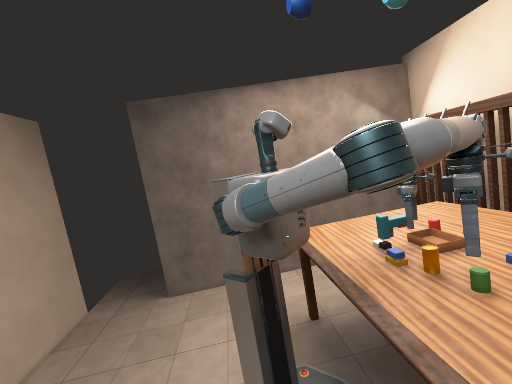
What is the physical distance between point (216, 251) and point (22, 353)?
1.795m

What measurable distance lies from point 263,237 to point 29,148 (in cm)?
287.9

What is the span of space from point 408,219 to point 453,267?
32.0 centimetres

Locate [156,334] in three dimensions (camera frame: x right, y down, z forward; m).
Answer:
(-0.903, 1.293, 2.233)

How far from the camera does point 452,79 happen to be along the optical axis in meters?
2.454

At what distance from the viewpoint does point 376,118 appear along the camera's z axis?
2.992m

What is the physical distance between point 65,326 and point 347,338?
8.862 feet

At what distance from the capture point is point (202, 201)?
9.305ft

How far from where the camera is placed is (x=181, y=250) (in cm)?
285.7

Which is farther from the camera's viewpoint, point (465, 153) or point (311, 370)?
point (311, 370)

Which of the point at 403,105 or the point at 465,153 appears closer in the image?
the point at 465,153

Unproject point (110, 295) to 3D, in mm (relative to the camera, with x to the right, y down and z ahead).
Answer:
(-1913, 1361, 3237)

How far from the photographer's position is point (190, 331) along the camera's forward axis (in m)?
2.190

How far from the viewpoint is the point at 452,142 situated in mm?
411

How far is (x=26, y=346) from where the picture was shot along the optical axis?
203.4 cm

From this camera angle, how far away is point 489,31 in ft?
6.768

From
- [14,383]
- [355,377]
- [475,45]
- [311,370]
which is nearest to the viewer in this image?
[311,370]

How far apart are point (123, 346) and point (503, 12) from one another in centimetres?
416.6

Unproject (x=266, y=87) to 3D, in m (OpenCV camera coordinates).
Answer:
(0.120, -1.192, 2.808)

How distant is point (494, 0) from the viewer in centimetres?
198.9

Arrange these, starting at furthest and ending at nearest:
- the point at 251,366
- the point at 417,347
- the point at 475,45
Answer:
the point at 475,45
the point at 251,366
the point at 417,347

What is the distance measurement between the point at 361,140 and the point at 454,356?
2.297ft

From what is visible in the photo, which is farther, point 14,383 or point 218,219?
point 14,383
